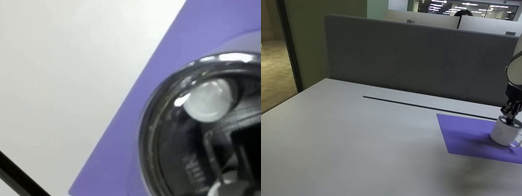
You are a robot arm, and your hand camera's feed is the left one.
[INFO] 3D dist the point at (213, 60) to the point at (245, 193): 6.2 cm
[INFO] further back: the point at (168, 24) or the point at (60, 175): the point at (60, 175)
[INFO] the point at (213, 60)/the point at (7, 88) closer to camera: the point at (213, 60)
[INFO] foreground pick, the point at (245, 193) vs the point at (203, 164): the point at (245, 193)
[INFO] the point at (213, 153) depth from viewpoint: 18.6 cm
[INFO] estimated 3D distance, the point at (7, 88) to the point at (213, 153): 19.4 cm
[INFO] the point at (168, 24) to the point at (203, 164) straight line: 11.2 cm
